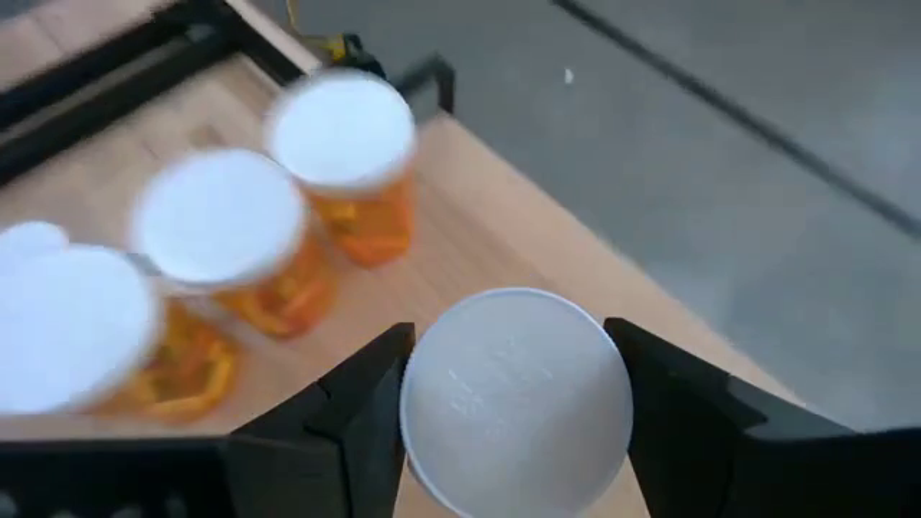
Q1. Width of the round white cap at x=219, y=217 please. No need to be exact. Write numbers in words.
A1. four centimetres

